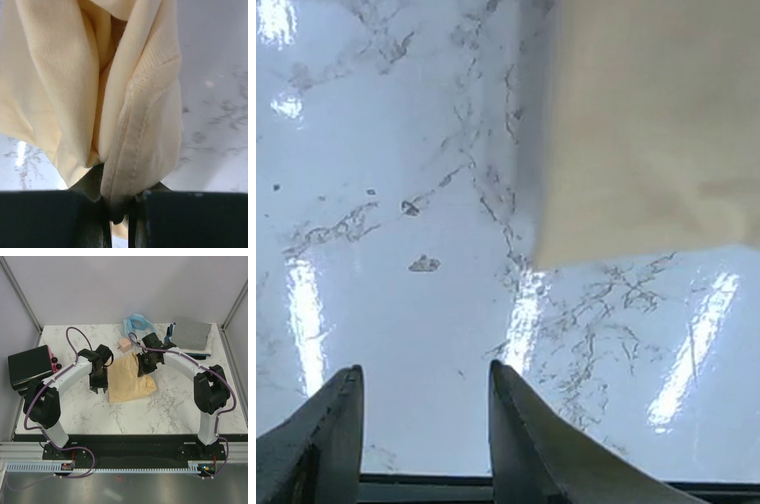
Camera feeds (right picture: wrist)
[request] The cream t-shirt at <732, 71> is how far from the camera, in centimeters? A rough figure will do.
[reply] 20
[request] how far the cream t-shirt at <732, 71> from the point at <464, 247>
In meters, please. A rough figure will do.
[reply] 0.10
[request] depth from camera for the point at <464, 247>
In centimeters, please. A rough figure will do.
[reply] 23
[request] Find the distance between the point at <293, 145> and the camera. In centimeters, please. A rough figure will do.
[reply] 20
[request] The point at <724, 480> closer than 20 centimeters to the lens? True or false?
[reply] False
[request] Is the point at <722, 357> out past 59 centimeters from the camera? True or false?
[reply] False
